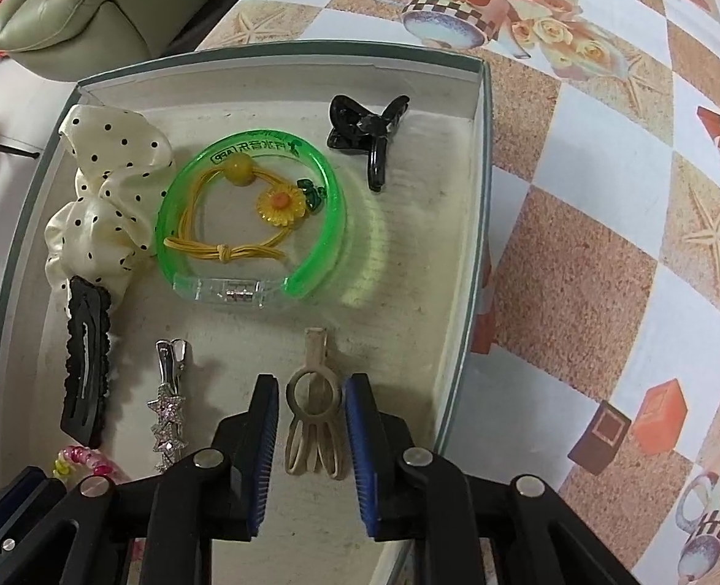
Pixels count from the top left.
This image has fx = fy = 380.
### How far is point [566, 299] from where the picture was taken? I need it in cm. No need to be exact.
13 cm.

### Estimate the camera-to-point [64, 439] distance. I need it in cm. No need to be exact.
14 cm.

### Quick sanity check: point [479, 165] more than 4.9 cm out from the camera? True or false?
True.

